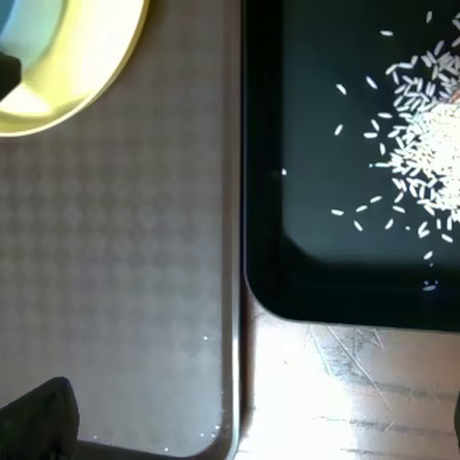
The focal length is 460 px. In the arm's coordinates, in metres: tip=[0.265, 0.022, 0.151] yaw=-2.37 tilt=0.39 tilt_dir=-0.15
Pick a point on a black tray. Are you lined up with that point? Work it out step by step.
Black tray: at (334, 274)
Spot straight below the gripper: (329, 279)
Offset right in the picture ≈ 0.003 m
Offset up in the picture ≈ 0.003 m
Picture right, in the arm's axes = (cos(yaw), sin(yaw)) = (cos(-2.37), sin(-2.37)) = (-0.717, -0.697)
Picture up, in the arm's axes = (-sin(yaw), cos(yaw)) = (0.697, -0.717)
Move = offset right × picture right + offset up × picture up = 0.003 × (-0.717, -0.697) + 0.003 × (0.697, -0.717) = (0.000, -0.004) m
Target = tip + move = (0.265, 0.022) + (0.000, -0.004) = (0.265, 0.018) m
Length of the move = √(0.000² + (-0.004)²) = 0.004 m
Lined up (within 0.02 m)? 0.004 < 0.02, so yes
